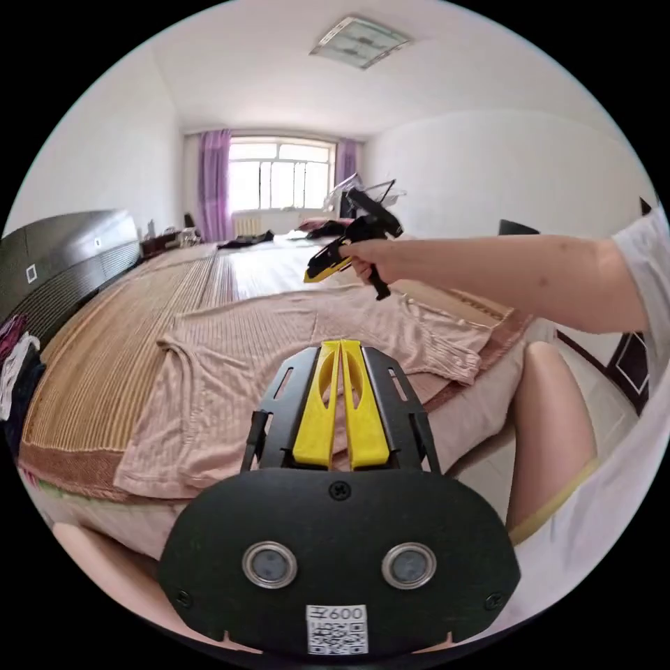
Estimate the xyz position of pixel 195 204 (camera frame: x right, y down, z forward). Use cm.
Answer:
(-308.9, -297.1, 302.4)

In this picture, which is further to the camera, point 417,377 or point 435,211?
point 435,211

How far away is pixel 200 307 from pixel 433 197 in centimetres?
364.8

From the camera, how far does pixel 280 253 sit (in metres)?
1.10

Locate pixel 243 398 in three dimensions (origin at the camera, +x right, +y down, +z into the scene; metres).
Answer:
(-0.136, 0.083, 0.261)

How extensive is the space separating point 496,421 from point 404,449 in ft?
1.43

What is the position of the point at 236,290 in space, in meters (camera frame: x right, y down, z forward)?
(-0.348, -0.173, 0.622)

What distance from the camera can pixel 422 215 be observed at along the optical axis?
9.325 feet

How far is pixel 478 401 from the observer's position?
0.30m

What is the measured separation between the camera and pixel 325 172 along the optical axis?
12.152ft

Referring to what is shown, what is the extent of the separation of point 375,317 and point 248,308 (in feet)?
1.09

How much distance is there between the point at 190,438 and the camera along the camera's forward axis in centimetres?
19.3

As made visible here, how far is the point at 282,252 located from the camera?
1.14 meters

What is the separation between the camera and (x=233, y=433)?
0.21m

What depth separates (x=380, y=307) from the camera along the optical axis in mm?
536

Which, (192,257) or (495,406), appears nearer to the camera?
(495,406)

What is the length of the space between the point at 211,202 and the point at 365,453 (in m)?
5.05

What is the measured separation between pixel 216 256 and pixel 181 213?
3.81 metres

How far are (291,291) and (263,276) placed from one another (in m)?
0.25

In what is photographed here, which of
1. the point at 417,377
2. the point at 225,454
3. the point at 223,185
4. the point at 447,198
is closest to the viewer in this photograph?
the point at 225,454

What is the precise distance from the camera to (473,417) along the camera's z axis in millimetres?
290

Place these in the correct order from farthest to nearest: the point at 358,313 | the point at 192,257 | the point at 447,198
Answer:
1. the point at 447,198
2. the point at 192,257
3. the point at 358,313

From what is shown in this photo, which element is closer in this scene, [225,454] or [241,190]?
[225,454]
